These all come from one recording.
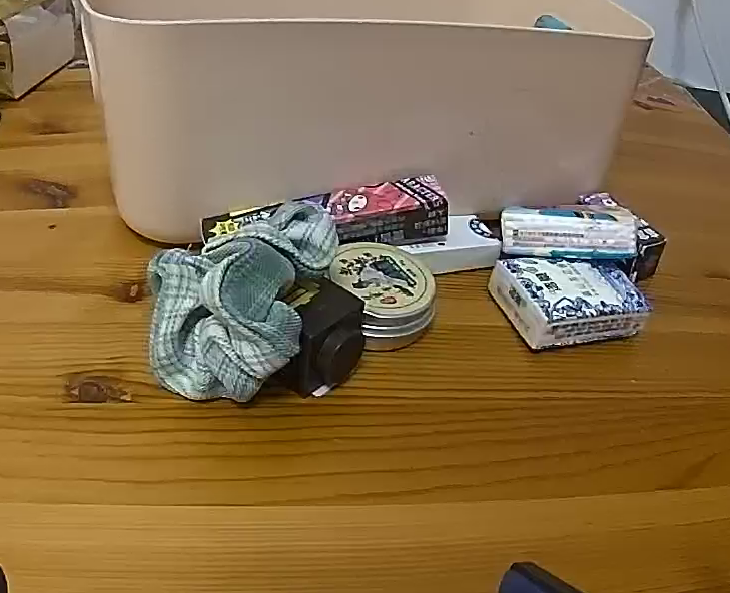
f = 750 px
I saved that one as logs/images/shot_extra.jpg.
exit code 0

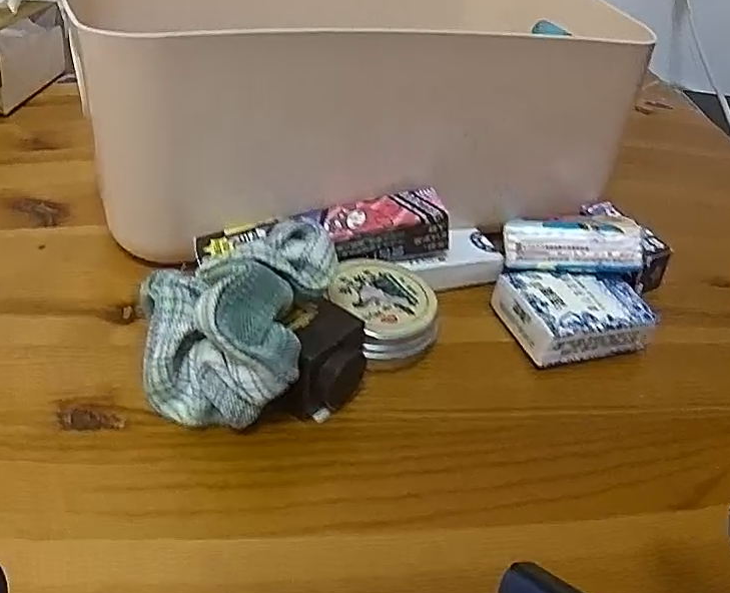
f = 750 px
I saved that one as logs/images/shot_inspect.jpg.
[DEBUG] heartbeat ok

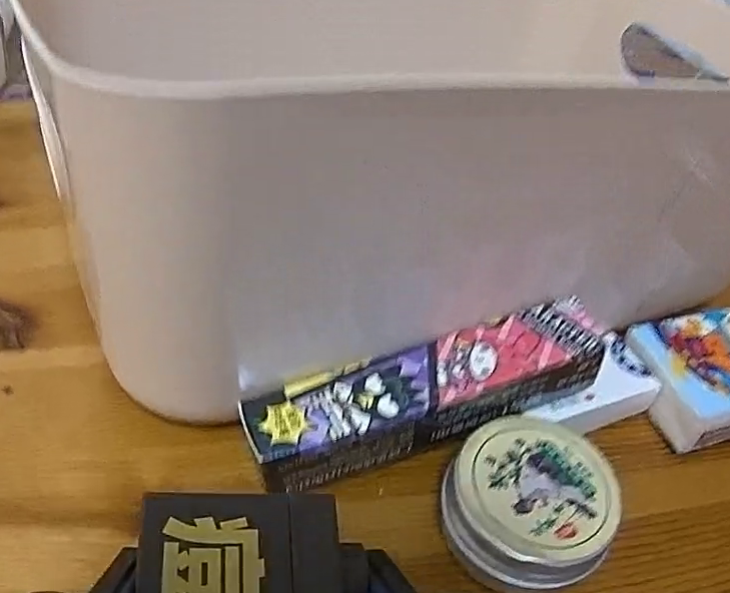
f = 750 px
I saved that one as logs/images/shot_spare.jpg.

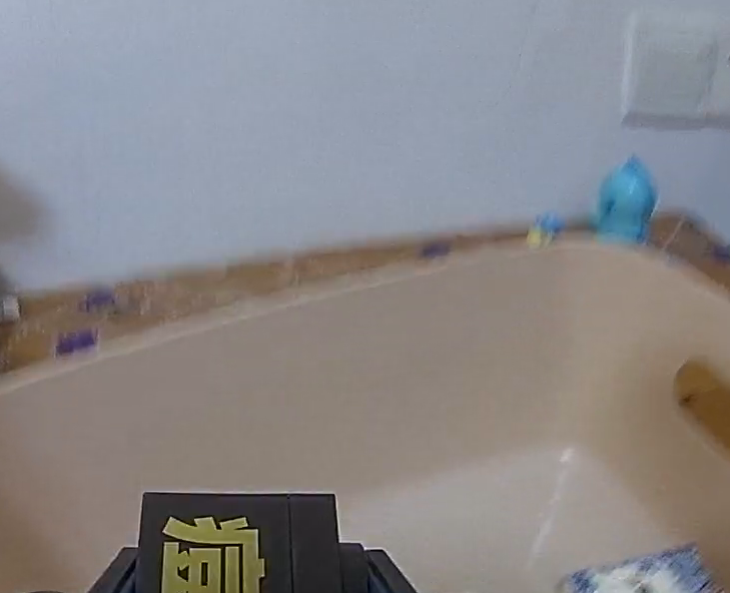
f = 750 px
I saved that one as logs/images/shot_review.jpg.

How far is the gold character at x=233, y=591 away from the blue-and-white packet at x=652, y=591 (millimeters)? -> 208 mm
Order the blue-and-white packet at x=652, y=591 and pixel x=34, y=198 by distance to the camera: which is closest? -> the blue-and-white packet at x=652, y=591
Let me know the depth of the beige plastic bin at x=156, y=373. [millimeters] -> 255 mm
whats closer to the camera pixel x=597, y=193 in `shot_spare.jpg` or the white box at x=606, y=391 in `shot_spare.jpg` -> pixel x=597, y=193 in `shot_spare.jpg`
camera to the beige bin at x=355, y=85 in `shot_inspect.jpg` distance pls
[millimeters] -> 297 mm
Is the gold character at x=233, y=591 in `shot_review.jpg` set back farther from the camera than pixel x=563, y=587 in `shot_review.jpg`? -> no
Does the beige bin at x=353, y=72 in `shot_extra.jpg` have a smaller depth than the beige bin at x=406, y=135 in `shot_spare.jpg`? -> no
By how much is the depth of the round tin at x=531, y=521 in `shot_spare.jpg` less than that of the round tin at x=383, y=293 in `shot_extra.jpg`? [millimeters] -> 118 mm
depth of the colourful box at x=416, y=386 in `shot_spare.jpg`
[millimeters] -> 209 mm
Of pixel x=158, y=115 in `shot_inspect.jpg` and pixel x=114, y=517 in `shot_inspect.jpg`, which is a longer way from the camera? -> pixel x=158, y=115 in `shot_inspect.jpg`
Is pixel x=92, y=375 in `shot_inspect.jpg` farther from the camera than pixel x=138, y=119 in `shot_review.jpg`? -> no
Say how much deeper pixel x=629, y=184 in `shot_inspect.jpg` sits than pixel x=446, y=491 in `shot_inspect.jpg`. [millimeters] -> 225 mm
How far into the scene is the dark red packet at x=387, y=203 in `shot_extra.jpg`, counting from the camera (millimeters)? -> 332 mm
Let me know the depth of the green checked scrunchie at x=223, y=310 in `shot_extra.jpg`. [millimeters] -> 241 mm
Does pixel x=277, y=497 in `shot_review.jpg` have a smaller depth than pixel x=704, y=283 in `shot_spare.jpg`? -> yes
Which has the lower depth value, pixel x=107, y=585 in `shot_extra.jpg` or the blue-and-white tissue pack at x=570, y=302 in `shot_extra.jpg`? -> pixel x=107, y=585 in `shot_extra.jpg`
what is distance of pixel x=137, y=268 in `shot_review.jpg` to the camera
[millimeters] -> 529 mm
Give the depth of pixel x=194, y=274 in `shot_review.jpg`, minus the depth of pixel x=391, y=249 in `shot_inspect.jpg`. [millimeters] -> 202 mm
